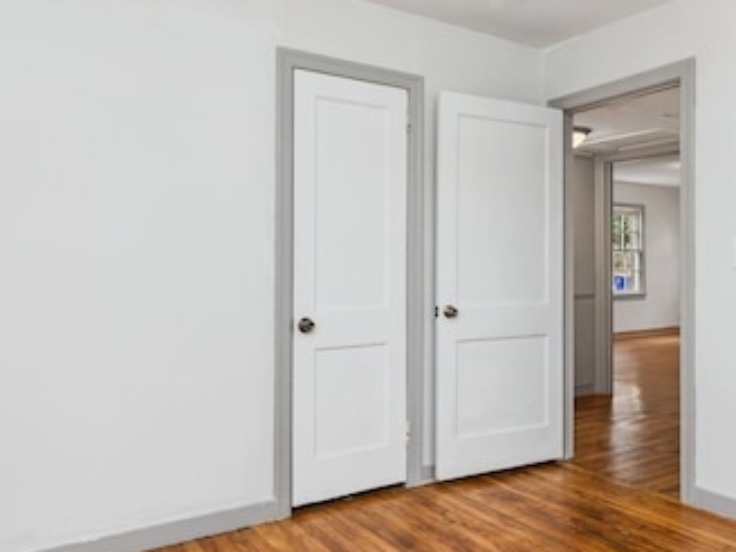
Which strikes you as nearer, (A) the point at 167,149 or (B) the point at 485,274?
(A) the point at 167,149

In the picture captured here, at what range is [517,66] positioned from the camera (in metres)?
3.96

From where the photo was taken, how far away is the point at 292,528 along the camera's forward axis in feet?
10.0

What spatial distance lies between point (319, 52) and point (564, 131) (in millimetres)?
1528

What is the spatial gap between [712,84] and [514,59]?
125cm

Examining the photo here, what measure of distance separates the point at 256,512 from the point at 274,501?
0.09 m

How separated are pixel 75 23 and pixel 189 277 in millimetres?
1048

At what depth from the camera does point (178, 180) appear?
117 inches

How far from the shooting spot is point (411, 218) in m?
3.54

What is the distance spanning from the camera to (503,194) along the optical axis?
12.2 ft

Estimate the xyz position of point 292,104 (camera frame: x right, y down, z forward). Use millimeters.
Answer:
(-326, -781, 3213)

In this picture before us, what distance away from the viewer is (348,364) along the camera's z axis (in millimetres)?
3378

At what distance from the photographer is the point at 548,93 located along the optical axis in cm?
401

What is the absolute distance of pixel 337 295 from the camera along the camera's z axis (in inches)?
132

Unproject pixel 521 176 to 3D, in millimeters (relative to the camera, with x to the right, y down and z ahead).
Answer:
(870, -561, 3781)

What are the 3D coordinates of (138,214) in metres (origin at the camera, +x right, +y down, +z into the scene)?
(-0.90, -0.24, 2.89)

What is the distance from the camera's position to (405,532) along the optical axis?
2930 millimetres

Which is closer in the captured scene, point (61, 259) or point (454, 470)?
point (61, 259)

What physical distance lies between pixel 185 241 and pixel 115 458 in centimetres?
90

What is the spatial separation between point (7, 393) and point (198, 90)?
54.4 inches

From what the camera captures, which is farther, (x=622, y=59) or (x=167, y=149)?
(x=622, y=59)
